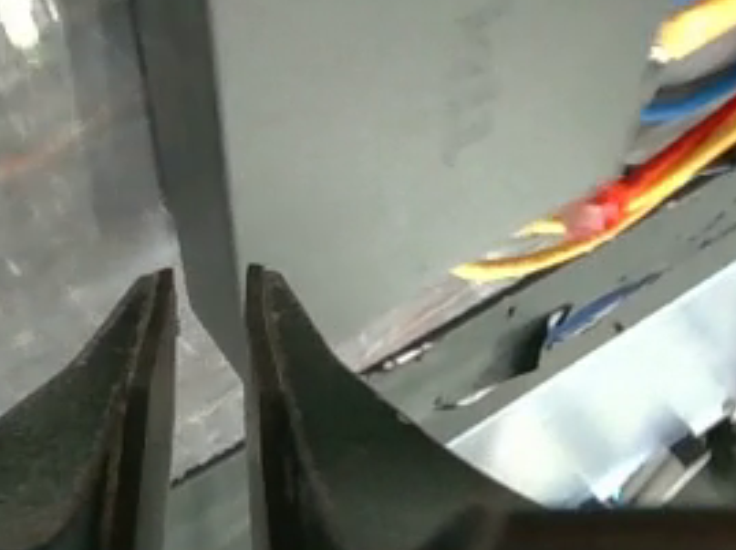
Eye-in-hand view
Input: From the camera's point of view, which is nearer: the surface at (600, 493) or the surface at (296, 389)?
Output: surface at (296, 389)
Input: From the camera's point of view, which is nearer: the surface at (584, 455) or the surface at (455, 351)?
Output: surface at (455, 351)
Input: Depth of the surface at (326, 411) from the viewer? [inches] Digits only.
Output: 3.9
Input: Please report the distance between the lens and the surface at (395, 94). [inches] Digits only.
Output: 6.8
Input: How far into the scene is the surface at (192, 395), counting from the camera? [inches] Digits only.
Output: 11.9
